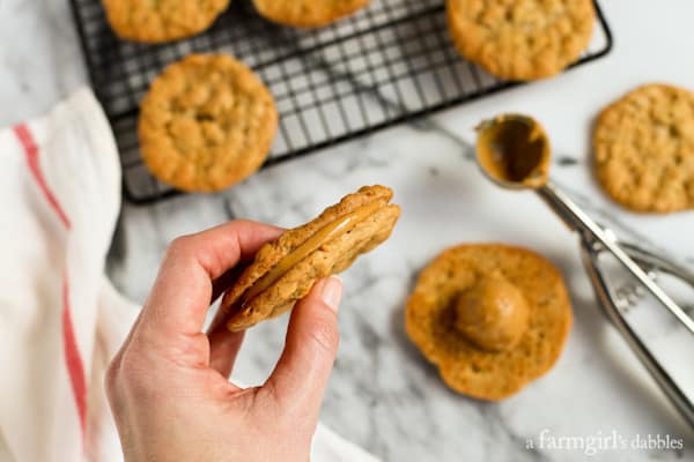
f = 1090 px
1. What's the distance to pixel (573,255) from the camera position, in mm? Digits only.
552
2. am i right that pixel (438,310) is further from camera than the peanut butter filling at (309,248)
Yep.
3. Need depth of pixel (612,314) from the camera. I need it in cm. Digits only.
52.8
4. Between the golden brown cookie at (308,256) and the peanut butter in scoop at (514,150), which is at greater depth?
peanut butter in scoop
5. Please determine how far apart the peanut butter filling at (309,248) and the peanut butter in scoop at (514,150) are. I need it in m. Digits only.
0.189
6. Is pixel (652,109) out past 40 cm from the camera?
Yep.
